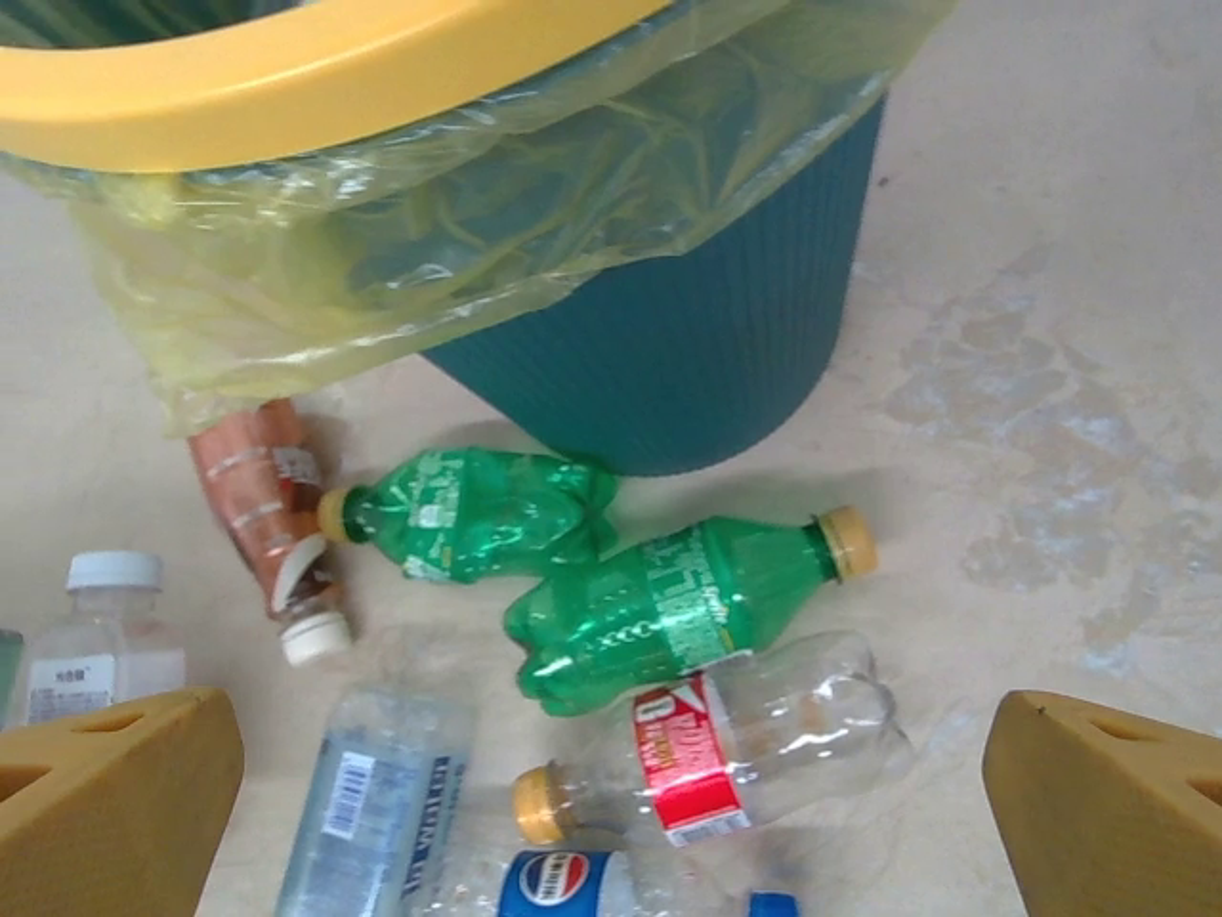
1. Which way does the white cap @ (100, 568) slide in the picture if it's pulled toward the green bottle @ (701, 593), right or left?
Right
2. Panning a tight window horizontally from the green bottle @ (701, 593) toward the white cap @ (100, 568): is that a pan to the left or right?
Left
